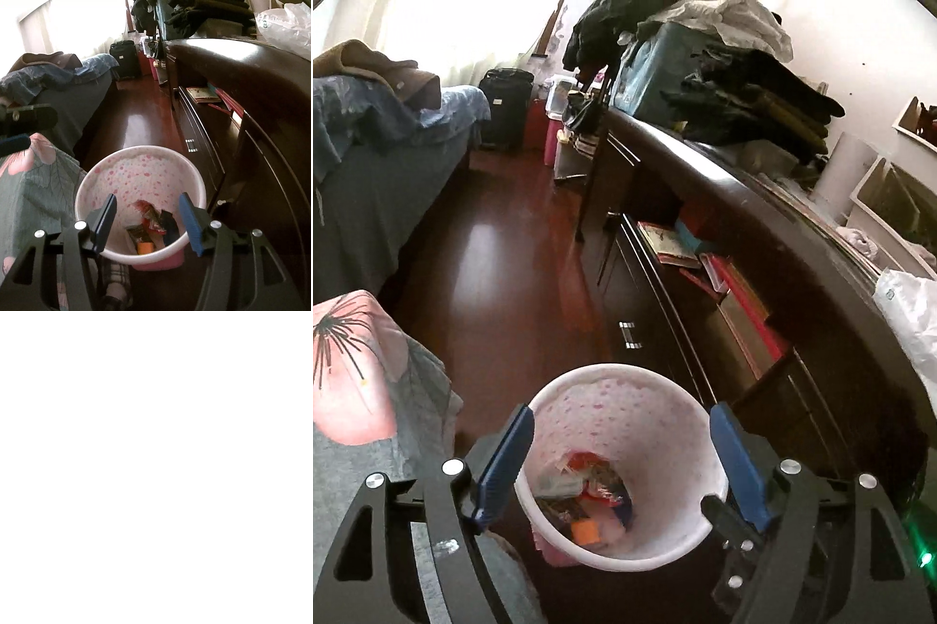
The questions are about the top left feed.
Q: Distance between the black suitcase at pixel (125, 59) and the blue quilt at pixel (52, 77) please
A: roughly 1952 mm
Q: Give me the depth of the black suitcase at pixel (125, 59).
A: The black suitcase at pixel (125, 59) sits about 2079 mm away.
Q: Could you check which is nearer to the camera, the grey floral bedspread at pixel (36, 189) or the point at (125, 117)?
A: The grey floral bedspread at pixel (36, 189) is nearer the lens.
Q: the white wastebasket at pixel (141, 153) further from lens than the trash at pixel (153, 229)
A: No
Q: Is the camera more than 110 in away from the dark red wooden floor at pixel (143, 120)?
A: No
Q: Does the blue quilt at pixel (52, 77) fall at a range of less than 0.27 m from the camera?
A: No
